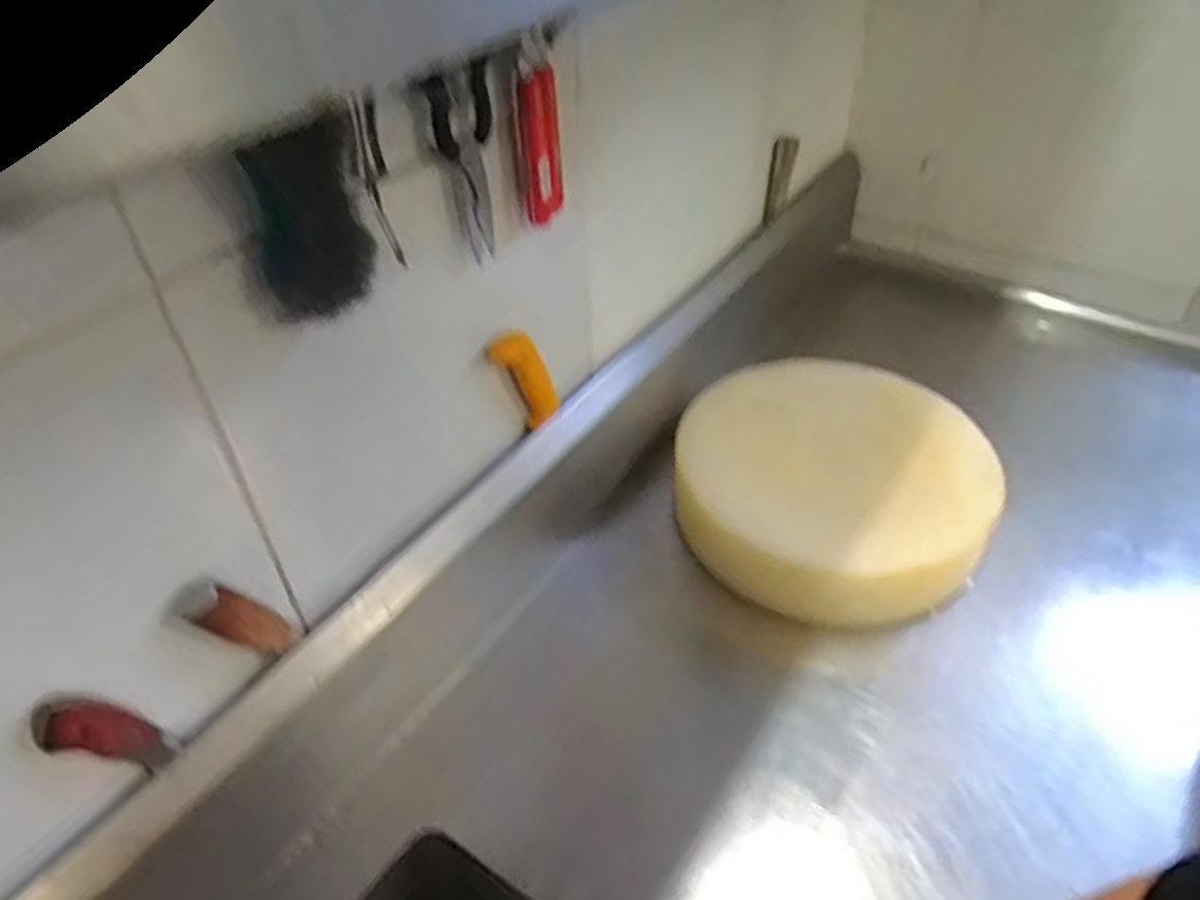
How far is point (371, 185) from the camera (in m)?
0.517
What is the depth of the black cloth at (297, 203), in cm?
47.2
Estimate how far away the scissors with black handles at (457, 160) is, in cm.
58.9
